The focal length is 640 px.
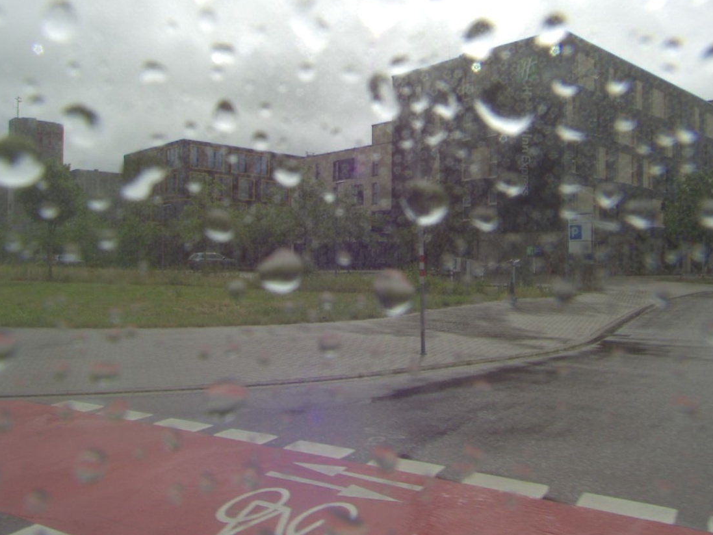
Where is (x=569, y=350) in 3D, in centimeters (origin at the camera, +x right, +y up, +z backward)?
(344, -128, -1053)

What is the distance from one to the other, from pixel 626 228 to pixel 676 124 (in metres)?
13.3

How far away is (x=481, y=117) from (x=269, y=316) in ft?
125

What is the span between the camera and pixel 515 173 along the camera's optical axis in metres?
46.2

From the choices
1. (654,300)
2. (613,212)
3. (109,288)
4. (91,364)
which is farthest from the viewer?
(613,212)

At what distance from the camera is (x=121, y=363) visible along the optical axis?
321 inches

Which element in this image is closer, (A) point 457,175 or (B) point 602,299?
(B) point 602,299

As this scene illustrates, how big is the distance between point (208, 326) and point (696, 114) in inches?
2428

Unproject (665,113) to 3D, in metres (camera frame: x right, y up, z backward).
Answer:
(26.93, 12.94, -56.44)

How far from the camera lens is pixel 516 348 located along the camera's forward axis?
10102mm

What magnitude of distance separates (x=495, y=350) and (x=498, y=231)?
125 ft

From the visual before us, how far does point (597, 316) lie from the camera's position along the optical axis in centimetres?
1604

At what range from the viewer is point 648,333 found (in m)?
13.3

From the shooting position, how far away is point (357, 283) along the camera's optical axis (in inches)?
993

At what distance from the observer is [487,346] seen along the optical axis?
411 inches

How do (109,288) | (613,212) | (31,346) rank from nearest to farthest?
(31,346) → (109,288) → (613,212)

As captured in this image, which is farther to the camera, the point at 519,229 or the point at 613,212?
the point at 613,212

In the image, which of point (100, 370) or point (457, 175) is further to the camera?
point (457, 175)

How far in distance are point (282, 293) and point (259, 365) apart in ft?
48.6

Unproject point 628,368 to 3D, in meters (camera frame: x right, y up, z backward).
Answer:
(3.60, -1.29, -8.66)

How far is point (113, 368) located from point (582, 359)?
6445 millimetres

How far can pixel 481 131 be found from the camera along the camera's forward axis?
48.2 meters

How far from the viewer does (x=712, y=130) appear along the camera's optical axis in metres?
63.8
